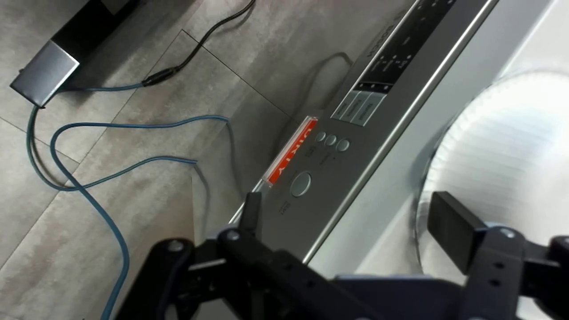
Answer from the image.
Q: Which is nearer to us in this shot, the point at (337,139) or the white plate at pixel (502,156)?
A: white plate at pixel (502,156)
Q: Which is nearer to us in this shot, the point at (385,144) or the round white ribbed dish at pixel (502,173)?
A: round white ribbed dish at pixel (502,173)
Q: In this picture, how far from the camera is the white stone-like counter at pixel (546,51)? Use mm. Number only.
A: 179
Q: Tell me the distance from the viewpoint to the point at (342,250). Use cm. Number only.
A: 19
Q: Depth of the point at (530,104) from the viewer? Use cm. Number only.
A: 18
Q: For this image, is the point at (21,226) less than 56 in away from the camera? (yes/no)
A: Yes.
